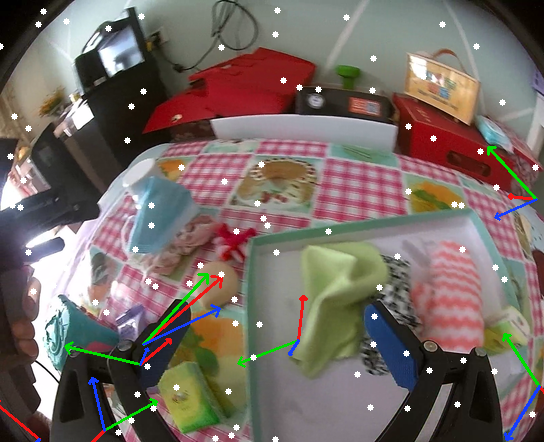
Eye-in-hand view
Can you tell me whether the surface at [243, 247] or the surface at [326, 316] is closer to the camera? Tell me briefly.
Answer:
The surface at [326, 316], I think.
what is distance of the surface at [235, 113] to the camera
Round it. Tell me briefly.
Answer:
16 inches or so.
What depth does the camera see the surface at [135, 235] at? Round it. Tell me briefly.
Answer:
8 inches from the camera.
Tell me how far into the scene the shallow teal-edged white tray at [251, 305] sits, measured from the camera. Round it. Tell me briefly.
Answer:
Roughly 7 inches.
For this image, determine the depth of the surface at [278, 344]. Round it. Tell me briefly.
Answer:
The surface at [278, 344] sits about 7 inches away.
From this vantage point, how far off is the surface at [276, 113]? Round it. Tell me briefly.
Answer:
The surface at [276, 113] sits about 15 inches away.
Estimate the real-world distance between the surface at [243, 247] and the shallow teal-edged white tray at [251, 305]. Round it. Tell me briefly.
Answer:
That's roughly 3 inches.
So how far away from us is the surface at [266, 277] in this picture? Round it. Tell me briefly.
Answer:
Roughly 8 inches from the viewpoint.
